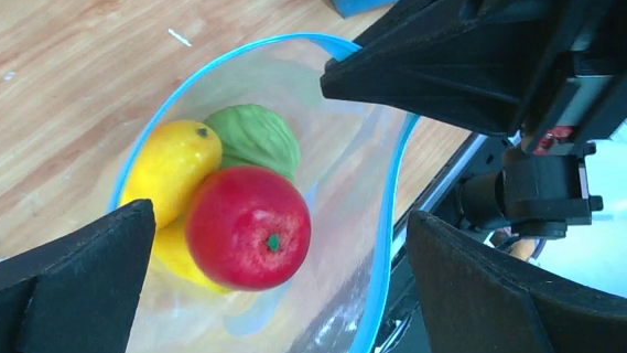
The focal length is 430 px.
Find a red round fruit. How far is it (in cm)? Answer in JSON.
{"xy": [248, 221], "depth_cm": 24.3}
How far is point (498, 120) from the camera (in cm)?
16.8
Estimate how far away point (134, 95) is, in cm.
40.3
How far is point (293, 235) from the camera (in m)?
0.25
